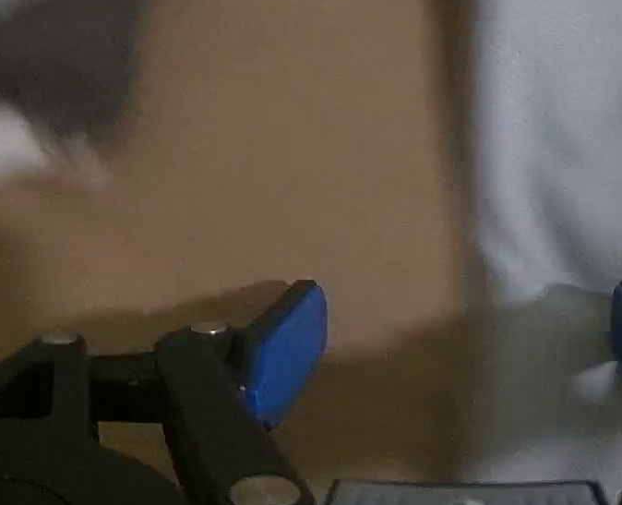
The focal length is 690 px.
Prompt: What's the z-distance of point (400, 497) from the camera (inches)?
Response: 2.7 inches or so.

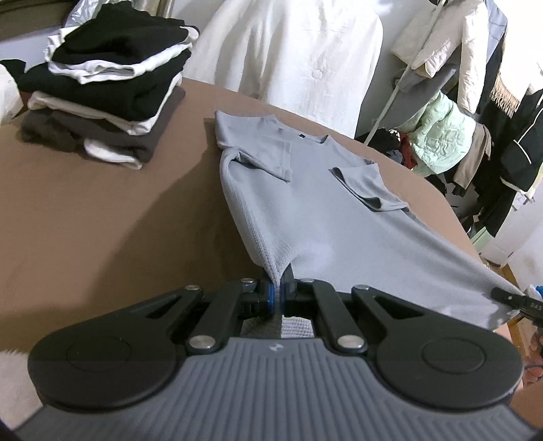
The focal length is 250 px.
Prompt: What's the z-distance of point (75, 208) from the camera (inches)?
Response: 10.9 inches or so.

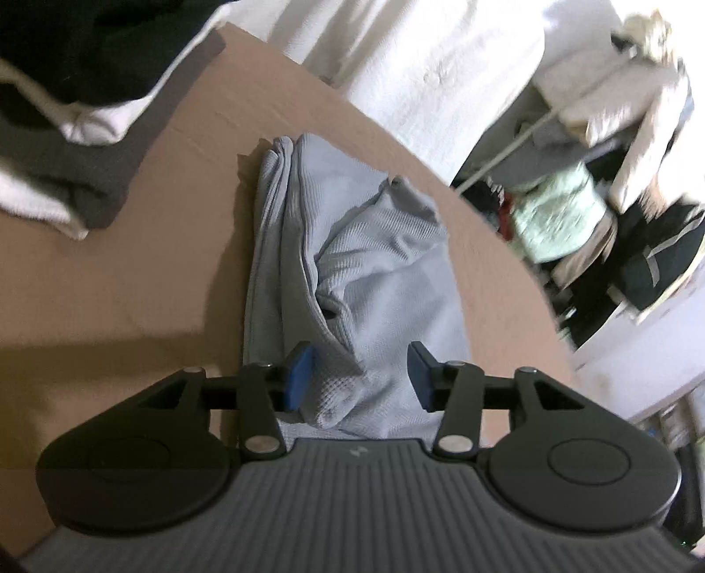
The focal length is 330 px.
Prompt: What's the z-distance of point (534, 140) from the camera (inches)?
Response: 38.8 inches or so.

